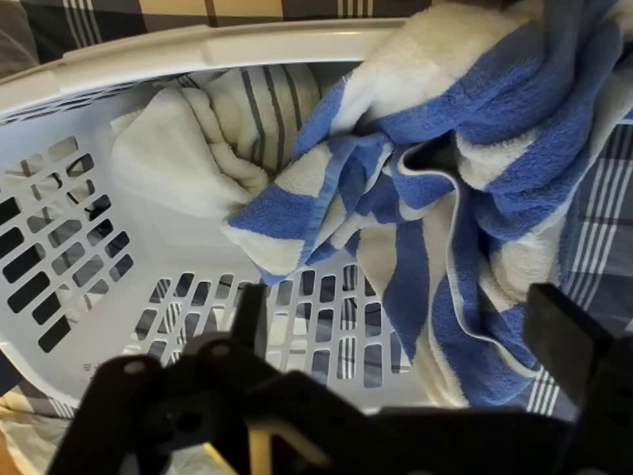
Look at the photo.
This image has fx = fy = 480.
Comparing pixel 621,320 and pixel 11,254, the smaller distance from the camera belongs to pixel 11,254.
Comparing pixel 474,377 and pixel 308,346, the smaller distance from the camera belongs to pixel 474,377.
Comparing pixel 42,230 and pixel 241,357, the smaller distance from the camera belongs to pixel 241,357.
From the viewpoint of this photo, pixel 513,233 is 37.9 centimetres away.
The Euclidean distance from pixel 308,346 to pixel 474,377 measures 22.2 centimetres.
